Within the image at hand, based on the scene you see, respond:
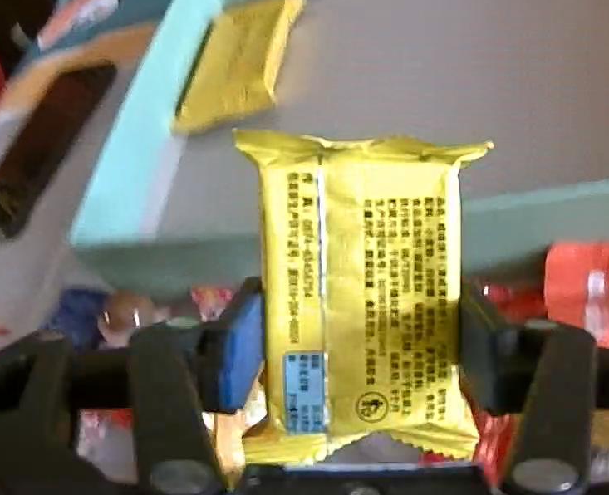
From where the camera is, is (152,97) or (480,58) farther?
(152,97)

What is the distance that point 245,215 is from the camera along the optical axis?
1.070ft

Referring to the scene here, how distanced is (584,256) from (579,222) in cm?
1.8

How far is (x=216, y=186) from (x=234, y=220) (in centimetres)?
3.1

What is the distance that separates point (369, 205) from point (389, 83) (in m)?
0.222

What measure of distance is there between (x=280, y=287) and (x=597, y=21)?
10.62 inches

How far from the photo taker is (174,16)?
0.375 metres

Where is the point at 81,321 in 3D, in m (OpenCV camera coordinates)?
(-0.120, 0.042, 0.318)

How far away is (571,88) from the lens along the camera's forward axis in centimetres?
28.2

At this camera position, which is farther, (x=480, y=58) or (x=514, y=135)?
(x=480, y=58)

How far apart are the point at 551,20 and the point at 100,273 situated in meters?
0.279

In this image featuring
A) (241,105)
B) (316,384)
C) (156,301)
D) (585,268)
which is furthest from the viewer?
(241,105)

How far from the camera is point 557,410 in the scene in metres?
0.069

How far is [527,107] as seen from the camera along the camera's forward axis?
28.8cm

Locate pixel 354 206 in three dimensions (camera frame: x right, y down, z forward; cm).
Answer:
(1.1, -0.9, 13.2)

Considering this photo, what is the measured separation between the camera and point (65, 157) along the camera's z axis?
1.407ft

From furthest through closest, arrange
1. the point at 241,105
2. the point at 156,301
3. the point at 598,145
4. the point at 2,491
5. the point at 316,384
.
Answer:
the point at 241,105
the point at 156,301
the point at 598,145
the point at 316,384
the point at 2,491

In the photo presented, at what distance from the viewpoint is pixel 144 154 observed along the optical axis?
341 mm

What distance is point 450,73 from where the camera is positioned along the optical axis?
12.62 inches

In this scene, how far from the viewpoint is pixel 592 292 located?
0.216 meters

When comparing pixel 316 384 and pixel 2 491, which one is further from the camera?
pixel 316 384

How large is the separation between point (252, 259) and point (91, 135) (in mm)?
233

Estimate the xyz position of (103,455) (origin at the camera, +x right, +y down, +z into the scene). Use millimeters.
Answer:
(-98, 103, 278)
